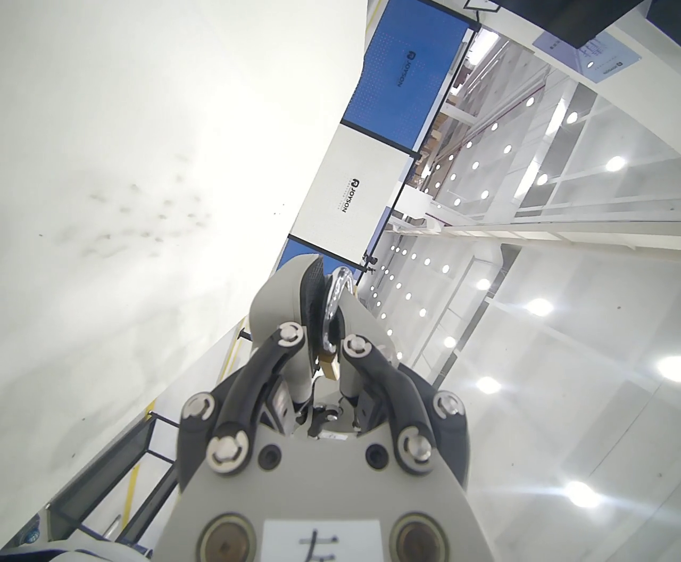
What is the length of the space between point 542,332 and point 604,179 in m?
3.874

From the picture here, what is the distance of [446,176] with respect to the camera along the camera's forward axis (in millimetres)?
11444

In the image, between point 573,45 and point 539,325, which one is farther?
point 539,325

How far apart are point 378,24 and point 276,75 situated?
136.73 inches

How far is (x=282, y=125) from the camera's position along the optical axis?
280 millimetres

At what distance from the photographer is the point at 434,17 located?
2404 millimetres

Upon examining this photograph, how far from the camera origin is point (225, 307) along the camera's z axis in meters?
0.415

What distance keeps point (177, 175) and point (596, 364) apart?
7.507m

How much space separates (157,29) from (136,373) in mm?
271

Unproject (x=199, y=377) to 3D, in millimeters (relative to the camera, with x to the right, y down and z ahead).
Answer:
(-1480, 1087, 2808)

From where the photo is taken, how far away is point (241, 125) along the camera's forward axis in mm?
205

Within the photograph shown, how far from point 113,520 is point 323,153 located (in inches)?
139.52

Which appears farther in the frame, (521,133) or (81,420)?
(521,133)

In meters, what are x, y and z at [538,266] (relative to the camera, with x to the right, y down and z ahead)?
(5.817, -0.381, 6.869)

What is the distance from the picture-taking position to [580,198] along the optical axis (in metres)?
5.848

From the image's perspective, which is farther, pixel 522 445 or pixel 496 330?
pixel 496 330

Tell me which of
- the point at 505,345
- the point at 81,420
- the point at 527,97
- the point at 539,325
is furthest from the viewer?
the point at 527,97

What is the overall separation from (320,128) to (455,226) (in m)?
10.337

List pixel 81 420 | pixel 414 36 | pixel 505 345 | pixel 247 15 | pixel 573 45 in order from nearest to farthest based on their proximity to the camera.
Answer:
1. pixel 247 15
2. pixel 81 420
3. pixel 573 45
4. pixel 414 36
5. pixel 505 345

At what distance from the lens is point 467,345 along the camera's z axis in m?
8.616

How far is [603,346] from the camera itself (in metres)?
4.778

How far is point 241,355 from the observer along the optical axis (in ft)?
12.851

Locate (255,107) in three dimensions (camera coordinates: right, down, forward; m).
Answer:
(-0.064, -0.146, 0.209)
